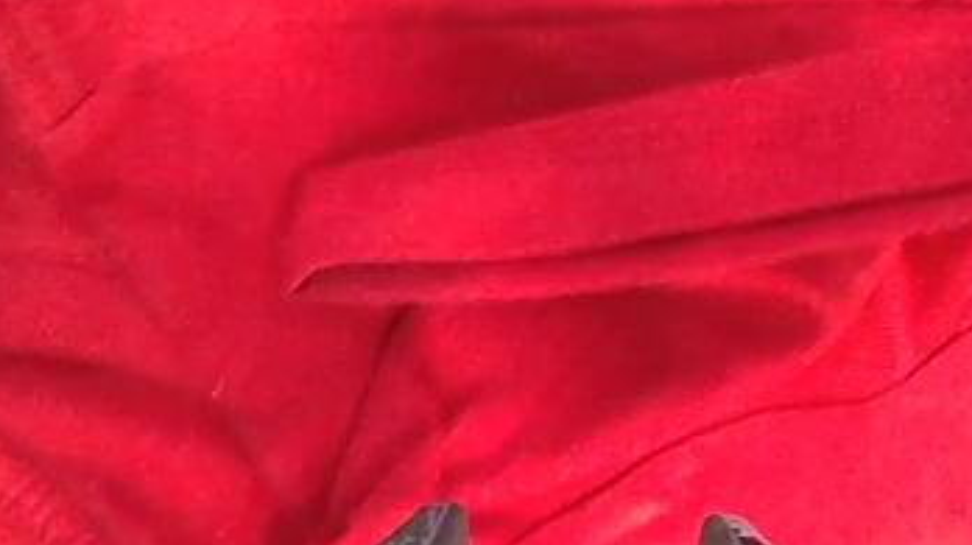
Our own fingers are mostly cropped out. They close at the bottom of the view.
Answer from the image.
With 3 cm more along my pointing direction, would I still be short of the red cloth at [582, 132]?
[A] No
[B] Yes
B
